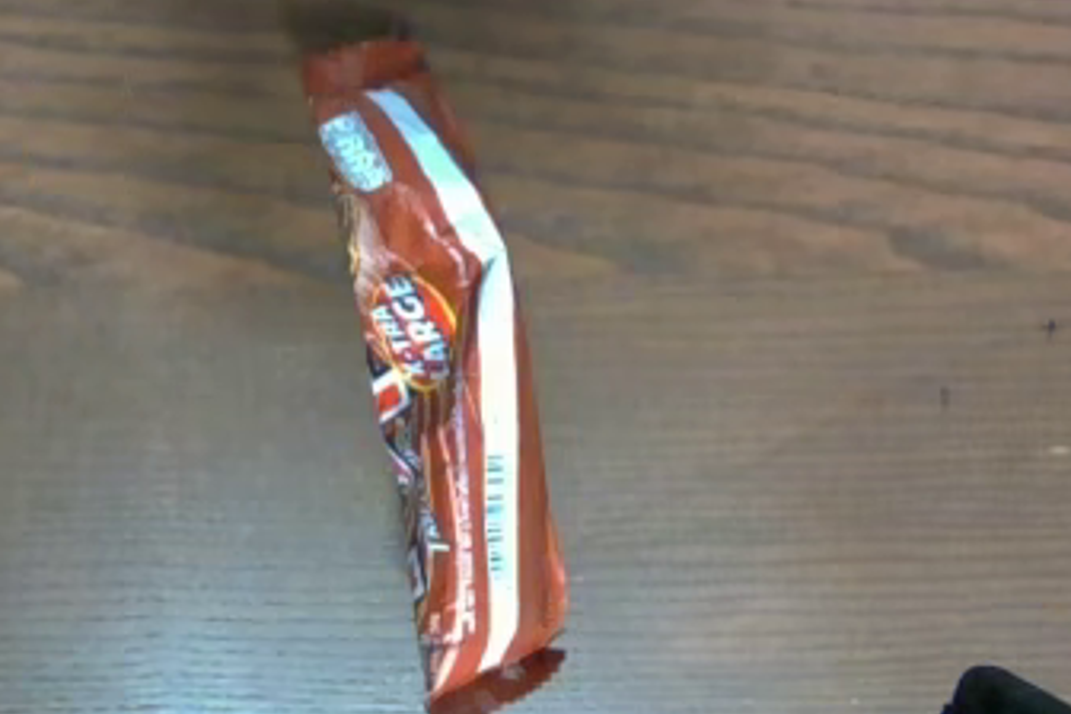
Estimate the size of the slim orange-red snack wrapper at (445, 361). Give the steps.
Physical size ≈ 16.8 cm
Edges: (382, 40), (512, 700)
Size in the image = sqrt((512 - 382)^2 + (700 - 40)^2) = 673 px
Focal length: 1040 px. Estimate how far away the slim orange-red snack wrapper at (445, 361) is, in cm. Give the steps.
Distance from the camera = focal length * physical size / size in the image = 1040 * 16.8 / 673 = 26.0 cm
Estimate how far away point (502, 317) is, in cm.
25.4
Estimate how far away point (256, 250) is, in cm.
28.0
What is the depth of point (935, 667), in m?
0.293
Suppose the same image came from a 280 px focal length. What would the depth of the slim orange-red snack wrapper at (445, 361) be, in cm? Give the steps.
Distance from the camera = focal length * physical size / size in the image = 280 * 16.8 / 673 = 7.0 cm
